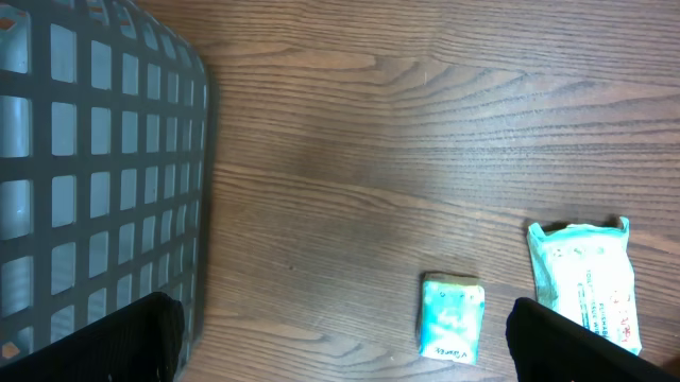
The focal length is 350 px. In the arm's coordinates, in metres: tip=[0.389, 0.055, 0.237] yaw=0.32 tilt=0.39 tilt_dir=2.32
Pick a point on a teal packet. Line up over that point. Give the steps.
Teal packet: at (452, 309)
Going straight down, the gripper lands at: (383, 202)
Gap right in the image ≈ 0.064 m
Gap up in the image ≈ -0.090 m
Image right, in the arm's axes = (cos(yaw), sin(yaw)) = (cos(0.32), sin(0.32)) = (0.949, 0.315)
Image up, in the arm's axes = (-sin(yaw), cos(yaw)) = (-0.315, 0.949)
Move = gap right × image right + gap up × image up = 0.064 × (0.949, 0.315) + (-0.090) × (-0.315, 0.949) = (0.089, -0.065) m
New position = tip + move = (0.389, 0.055) + (0.089, -0.065) = (0.478, -0.010) m
Distance to move = √(0.089² + (-0.065)²) = 0.110 m
Lined up already (within 0.02 m)? 0.110 ≥ 0.02, so no
